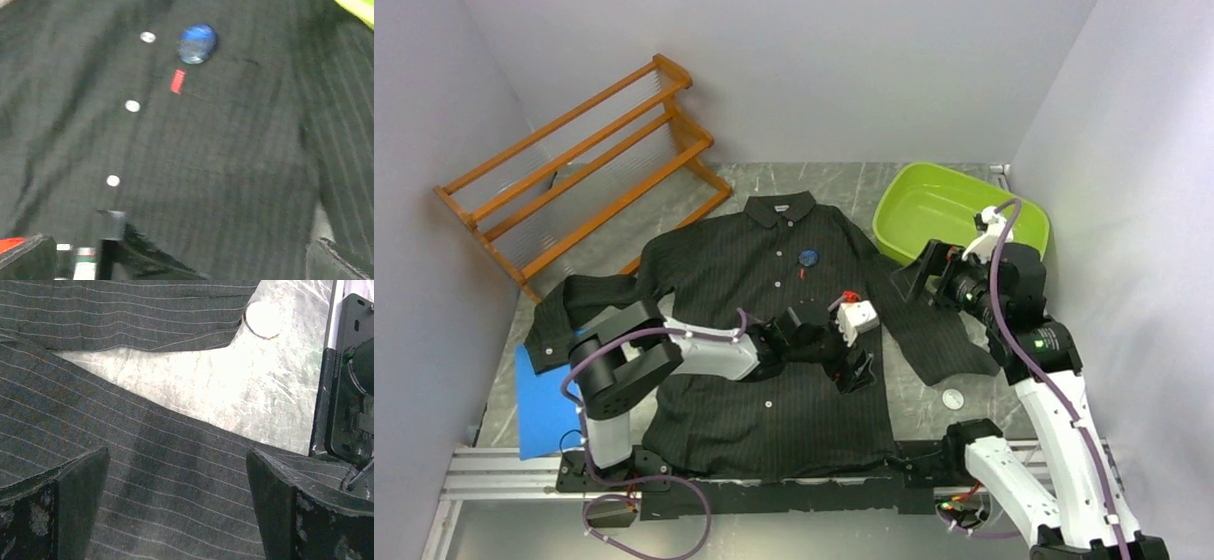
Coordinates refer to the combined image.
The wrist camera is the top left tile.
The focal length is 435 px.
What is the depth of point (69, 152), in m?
0.504
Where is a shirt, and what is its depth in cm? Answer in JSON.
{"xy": [235, 172], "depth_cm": 40.2}
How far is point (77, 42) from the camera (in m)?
0.508
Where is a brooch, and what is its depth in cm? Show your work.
Location: (197, 42)
Opposite edges: (197, 24), (197, 63)
Apparent size = 63 - 24 = 39 px
Physical size ≈ 4.2 cm
Depth = focal length · physical size / apparent size = 435 · 4.2 / 39 = 46.8 cm
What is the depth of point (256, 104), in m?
0.416
